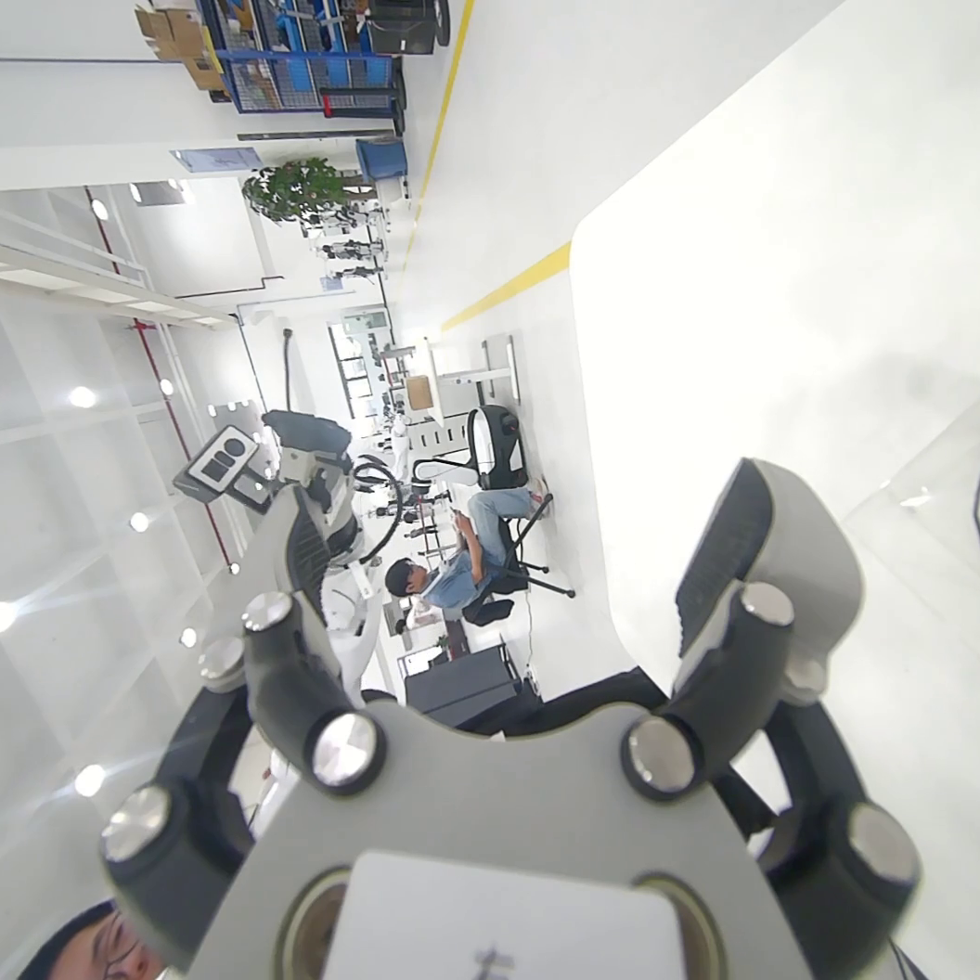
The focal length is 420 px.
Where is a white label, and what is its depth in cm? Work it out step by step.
Location: (416, 917)
Opposite edges: (341, 915), (676, 915)
Size in pixels = 676 - 341 = 335 px
True size ≈ 3.3 cm
Distance = focal length × true size / size in pixels = 420 × 3.3 / 335 = 4.1 cm
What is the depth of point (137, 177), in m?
4.18
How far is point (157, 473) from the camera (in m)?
5.21
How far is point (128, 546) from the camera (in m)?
4.60
